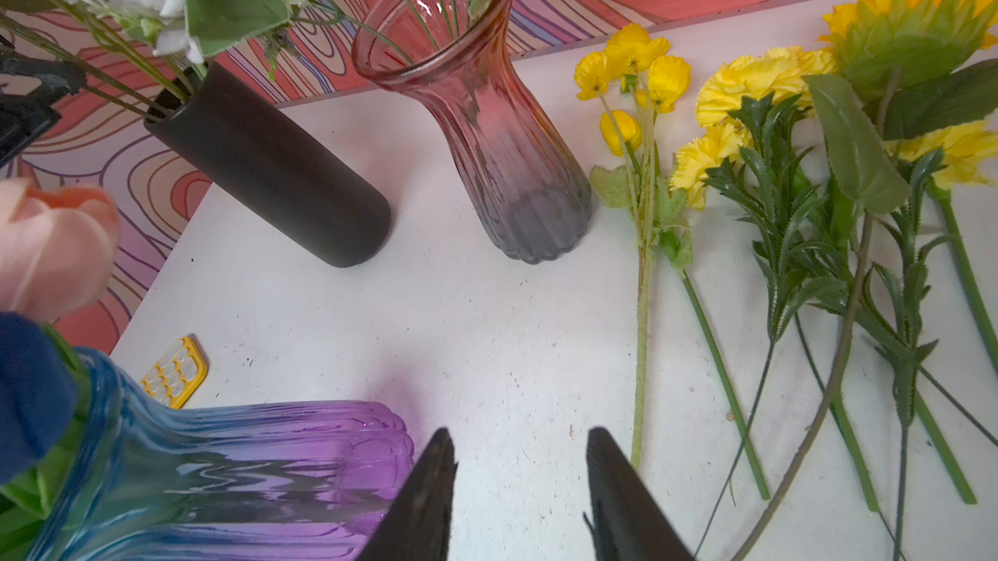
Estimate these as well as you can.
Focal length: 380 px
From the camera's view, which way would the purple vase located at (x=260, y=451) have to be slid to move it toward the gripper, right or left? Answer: right
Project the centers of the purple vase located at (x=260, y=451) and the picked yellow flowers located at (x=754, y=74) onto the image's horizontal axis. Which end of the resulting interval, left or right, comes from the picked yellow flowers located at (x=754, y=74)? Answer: right
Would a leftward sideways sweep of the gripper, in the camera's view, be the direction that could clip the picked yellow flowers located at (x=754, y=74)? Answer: no
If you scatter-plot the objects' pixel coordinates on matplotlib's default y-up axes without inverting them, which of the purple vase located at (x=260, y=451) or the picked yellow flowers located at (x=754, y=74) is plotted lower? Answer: the picked yellow flowers
